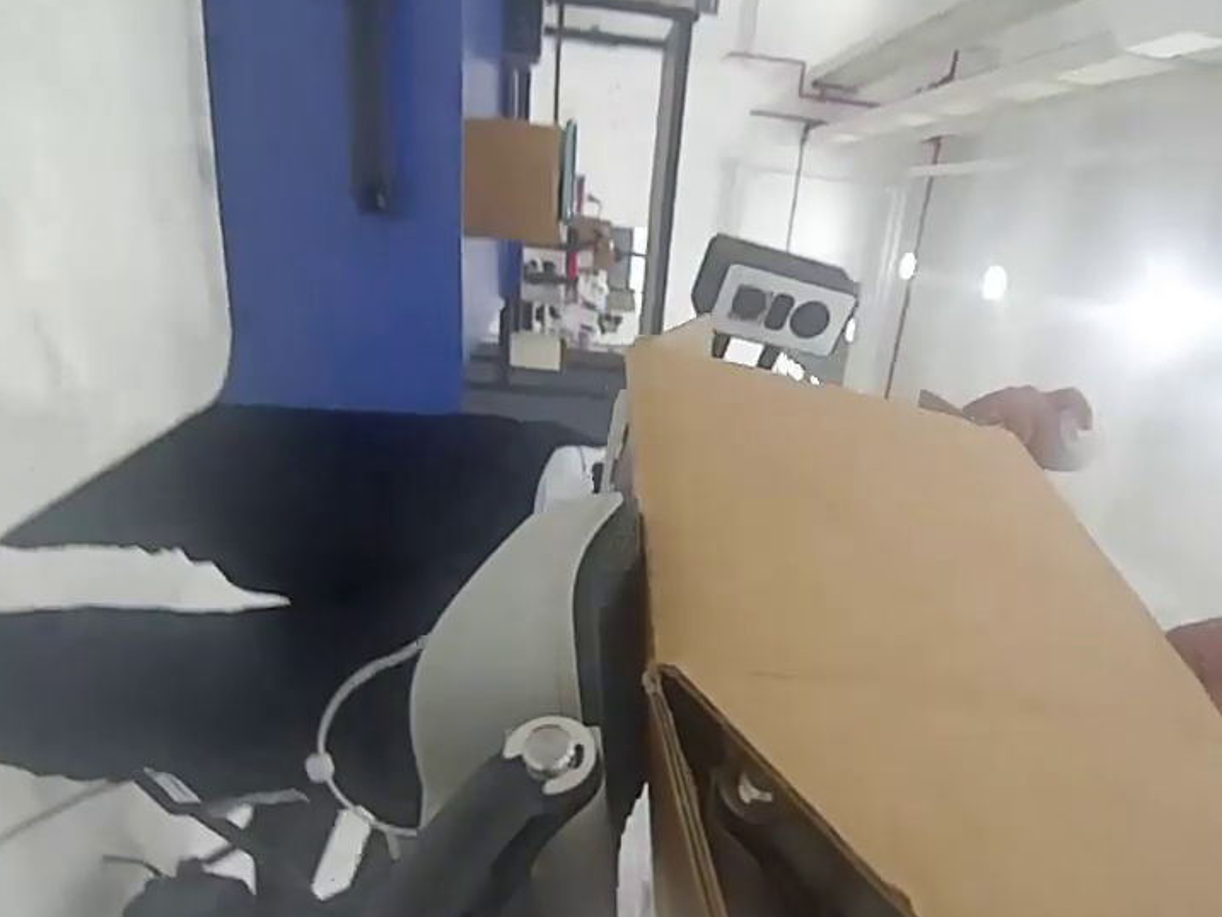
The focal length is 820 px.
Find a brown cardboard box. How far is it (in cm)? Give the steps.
Pixel: (511, 164)
Opposite edges: (512, 120), (512, 239)
Span in pixels = 239 - 120 = 119 px
Physical span: about 8.2 cm
Distance = focal length * physical span / span in pixels = 820 * 8.2 / 119 = 56.5 cm
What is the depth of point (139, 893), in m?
1.624
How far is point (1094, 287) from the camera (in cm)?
633.1
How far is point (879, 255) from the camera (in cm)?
758.7
